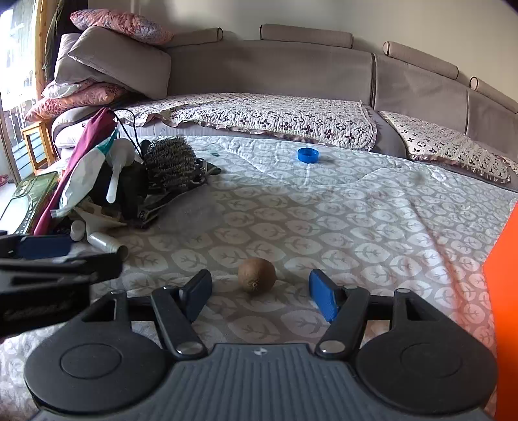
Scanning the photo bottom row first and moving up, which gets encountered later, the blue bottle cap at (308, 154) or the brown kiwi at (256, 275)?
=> the blue bottle cap
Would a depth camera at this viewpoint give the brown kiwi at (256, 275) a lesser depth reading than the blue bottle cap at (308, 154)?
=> yes
